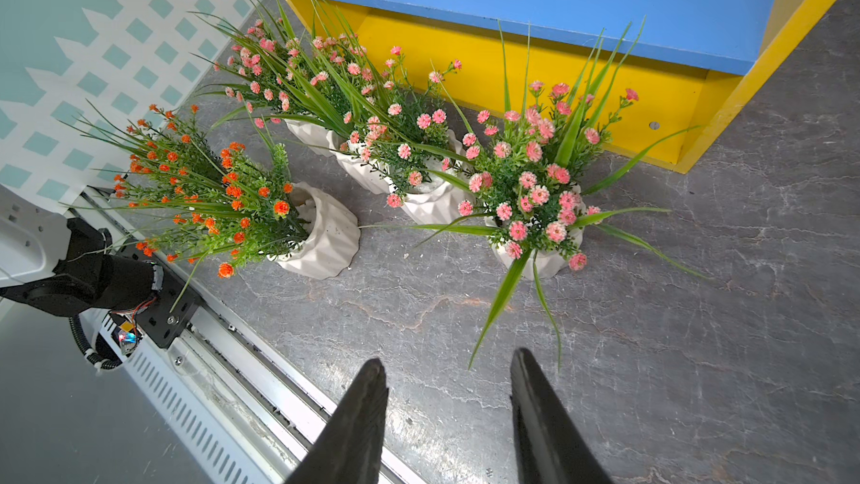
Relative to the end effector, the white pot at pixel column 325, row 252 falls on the left.
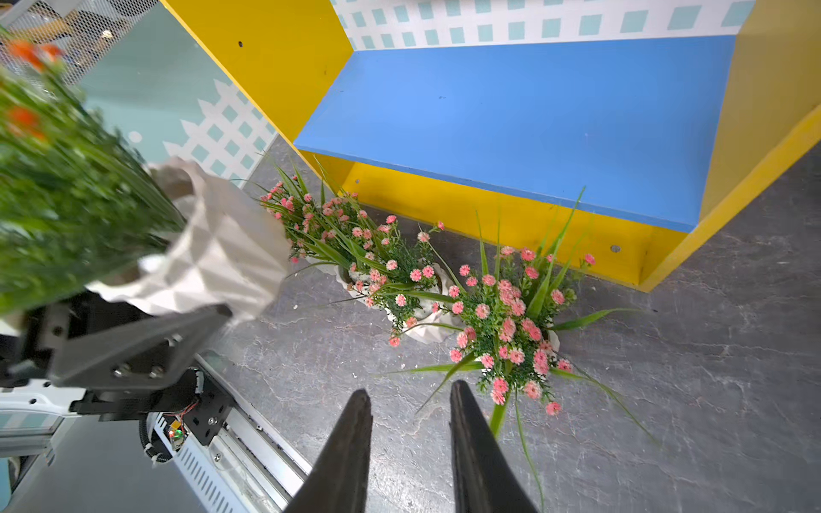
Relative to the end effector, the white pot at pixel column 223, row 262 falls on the left.
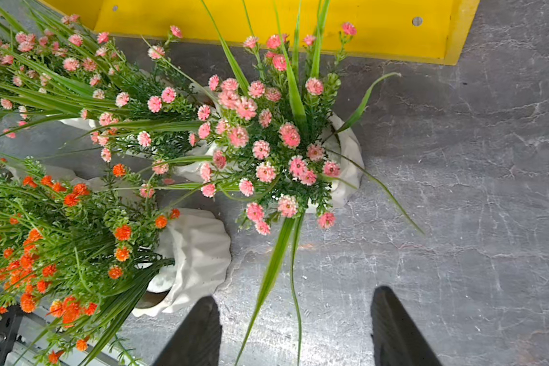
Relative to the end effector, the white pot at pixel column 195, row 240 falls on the left.
